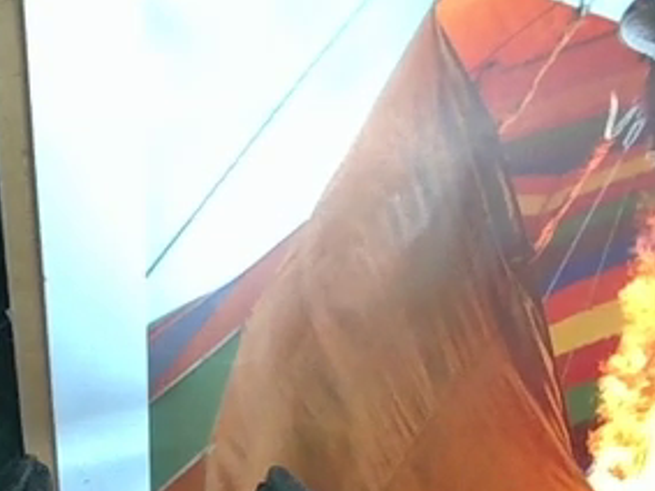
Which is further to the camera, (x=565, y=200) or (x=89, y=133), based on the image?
(x=565, y=200)

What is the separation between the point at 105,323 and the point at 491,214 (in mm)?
67

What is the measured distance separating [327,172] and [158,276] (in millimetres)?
32

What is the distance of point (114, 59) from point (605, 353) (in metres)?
0.11

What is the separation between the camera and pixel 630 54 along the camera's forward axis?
17.4 cm

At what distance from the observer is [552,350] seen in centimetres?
19.1

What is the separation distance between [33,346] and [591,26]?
0.334 ft

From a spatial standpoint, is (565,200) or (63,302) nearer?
(63,302)

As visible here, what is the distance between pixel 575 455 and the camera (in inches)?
7.96

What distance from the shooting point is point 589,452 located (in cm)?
20.3

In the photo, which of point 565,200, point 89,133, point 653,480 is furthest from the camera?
point 653,480

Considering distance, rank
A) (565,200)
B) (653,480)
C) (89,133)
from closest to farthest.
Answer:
(89,133), (565,200), (653,480)

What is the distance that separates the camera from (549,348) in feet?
0.63

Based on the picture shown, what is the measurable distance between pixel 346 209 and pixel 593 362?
6.1cm

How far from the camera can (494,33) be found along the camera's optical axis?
0.542 feet

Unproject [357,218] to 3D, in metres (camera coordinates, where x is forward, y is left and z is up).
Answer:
(0.168, -0.004, 0.004)

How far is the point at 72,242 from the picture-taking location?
15.3 cm

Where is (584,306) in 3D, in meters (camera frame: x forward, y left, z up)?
(0.190, -0.045, -0.012)

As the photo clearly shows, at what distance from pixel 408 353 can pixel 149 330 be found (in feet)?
0.16

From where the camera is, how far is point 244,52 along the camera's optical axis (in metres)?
0.15

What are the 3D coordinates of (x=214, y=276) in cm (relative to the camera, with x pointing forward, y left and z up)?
(16.3, 1.9, -0.5)

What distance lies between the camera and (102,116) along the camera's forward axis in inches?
5.82
